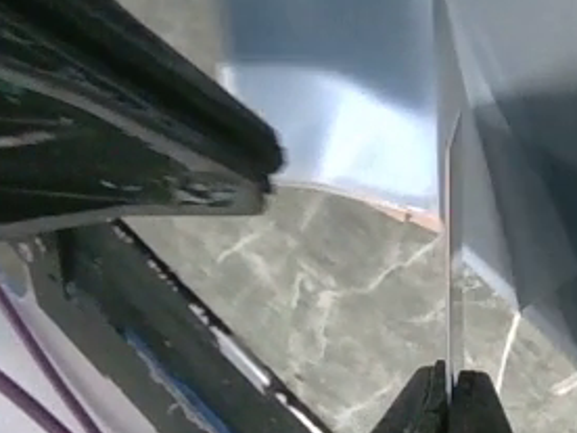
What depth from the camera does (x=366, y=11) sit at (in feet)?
0.634

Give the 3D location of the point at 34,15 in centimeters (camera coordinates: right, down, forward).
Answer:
(-4.3, -3.5, 17.4)

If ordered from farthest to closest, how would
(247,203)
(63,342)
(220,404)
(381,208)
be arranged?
(63,342), (220,404), (381,208), (247,203)

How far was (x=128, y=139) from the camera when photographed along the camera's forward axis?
0.606ft

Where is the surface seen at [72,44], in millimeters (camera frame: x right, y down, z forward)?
(-37, -30, 177)

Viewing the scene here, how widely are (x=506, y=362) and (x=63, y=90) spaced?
12.4 cm

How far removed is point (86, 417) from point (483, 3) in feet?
1.455

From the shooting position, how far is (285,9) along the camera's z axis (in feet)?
0.685

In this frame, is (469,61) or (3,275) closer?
(469,61)

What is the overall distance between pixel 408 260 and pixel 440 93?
0.236ft

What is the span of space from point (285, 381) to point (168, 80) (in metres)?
0.181

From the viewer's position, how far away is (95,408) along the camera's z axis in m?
0.540

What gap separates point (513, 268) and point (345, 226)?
9.5 centimetres

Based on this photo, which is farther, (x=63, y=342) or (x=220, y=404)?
(x=63, y=342)

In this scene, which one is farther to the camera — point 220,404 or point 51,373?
point 51,373

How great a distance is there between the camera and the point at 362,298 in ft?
0.893

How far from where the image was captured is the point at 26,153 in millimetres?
194

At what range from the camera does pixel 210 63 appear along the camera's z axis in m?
0.285

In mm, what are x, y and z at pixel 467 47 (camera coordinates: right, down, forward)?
(33, -31, 164)

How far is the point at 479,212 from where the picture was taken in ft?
0.583

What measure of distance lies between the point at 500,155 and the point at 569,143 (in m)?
0.021

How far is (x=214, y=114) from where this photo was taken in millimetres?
185

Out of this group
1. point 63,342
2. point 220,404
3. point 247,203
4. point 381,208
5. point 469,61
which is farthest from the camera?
point 63,342
